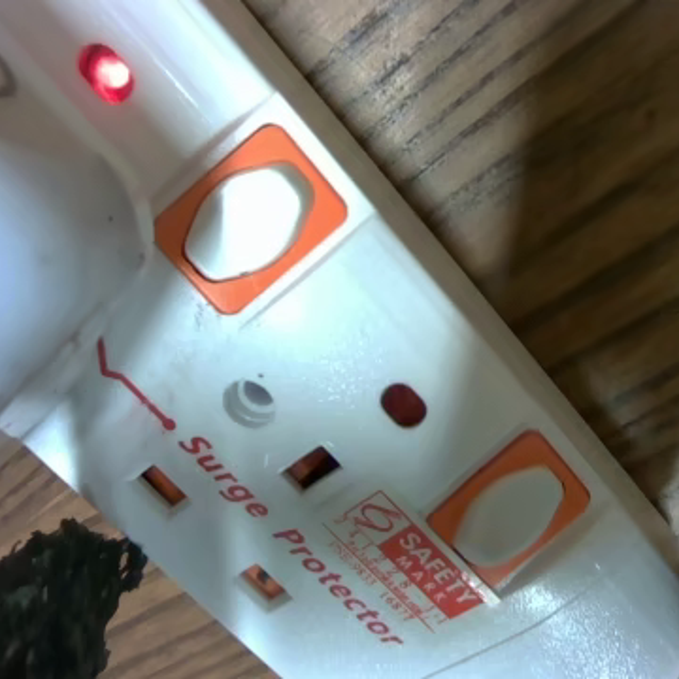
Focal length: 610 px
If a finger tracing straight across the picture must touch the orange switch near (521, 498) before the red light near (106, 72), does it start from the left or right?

right

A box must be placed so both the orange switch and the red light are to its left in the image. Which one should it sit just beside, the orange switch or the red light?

the orange switch

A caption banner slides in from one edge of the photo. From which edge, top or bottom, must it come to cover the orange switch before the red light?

bottom

